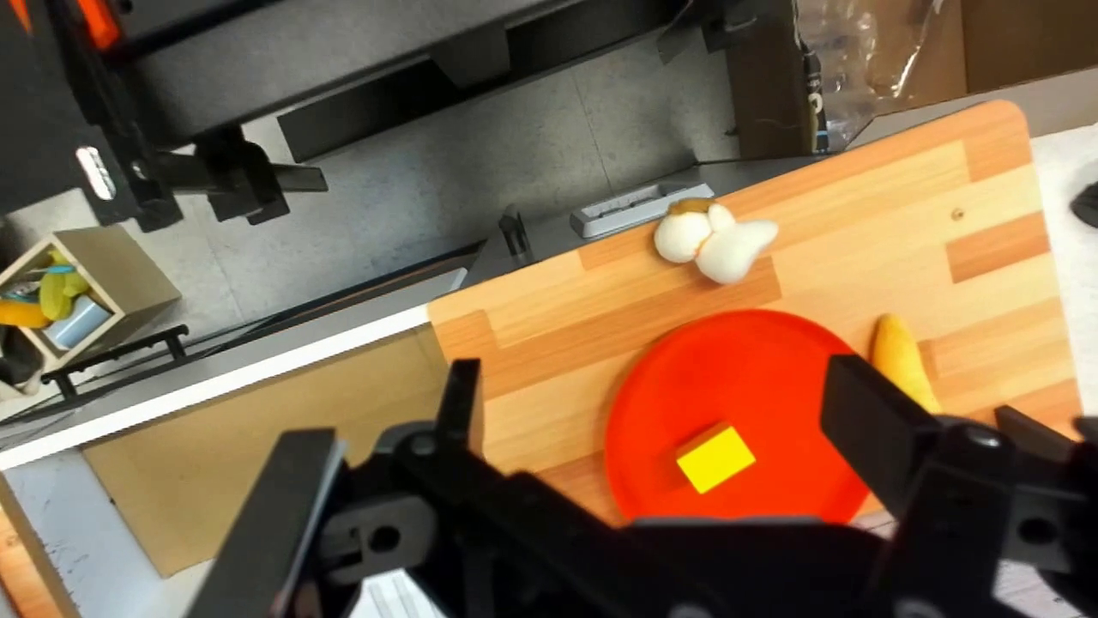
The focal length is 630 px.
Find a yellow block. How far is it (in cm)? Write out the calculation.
Position in the image: (717, 457)
Edge pixels: (687, 478), (743, 442)
Size in the image = sqrt((743 - 687)^2 + (478 - 442)^2) = 67 px
Physical size ≈ 4.6 cm
Depth = focal length * physical size / size in the image = 630 * 4.6 / 67 = 43.3 cm
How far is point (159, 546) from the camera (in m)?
0.547
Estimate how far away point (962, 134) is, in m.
0.404
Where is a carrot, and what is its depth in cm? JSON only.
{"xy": [903, 360], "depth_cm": 41.8}
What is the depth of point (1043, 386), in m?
0.436
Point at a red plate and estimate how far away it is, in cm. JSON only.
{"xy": [755, 360], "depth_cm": 43.2}
